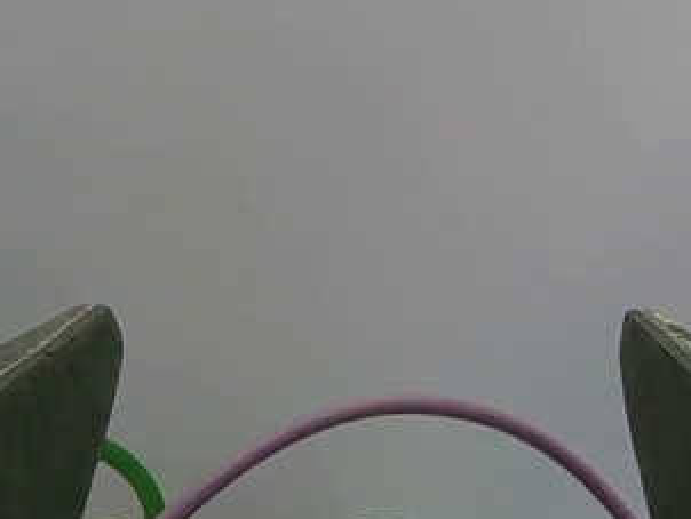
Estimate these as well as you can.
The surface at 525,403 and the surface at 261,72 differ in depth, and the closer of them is the surface at 261,72.
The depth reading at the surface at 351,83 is 758 millimeters.
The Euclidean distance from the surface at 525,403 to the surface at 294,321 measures 300 millimeters.
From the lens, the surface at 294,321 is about 819 millimeters away.
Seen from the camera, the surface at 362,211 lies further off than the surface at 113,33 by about 133 millimeters.
